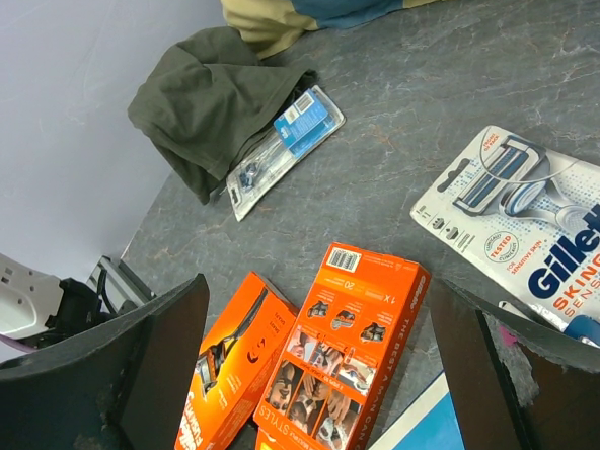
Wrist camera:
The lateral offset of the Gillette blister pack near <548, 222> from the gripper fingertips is 156mm right.
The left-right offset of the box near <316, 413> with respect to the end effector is 3mm left.
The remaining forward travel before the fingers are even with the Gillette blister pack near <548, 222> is 95mm.
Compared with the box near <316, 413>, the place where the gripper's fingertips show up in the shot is higher.
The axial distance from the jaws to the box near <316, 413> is 11mm.
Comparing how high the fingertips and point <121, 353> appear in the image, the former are higher.
